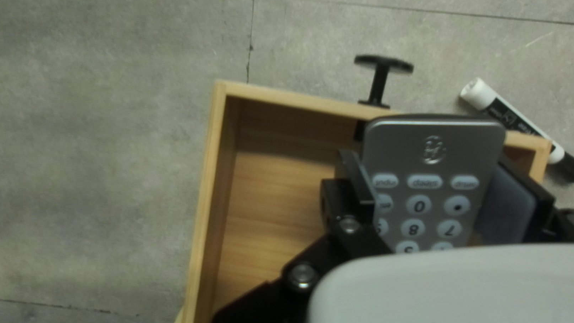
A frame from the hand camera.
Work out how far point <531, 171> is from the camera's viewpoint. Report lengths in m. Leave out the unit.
0.18
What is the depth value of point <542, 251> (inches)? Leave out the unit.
3
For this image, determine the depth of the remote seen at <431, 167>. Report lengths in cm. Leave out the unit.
14
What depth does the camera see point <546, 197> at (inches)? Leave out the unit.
5
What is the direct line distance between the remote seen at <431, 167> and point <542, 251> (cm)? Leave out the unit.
6
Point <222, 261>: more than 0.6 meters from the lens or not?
no
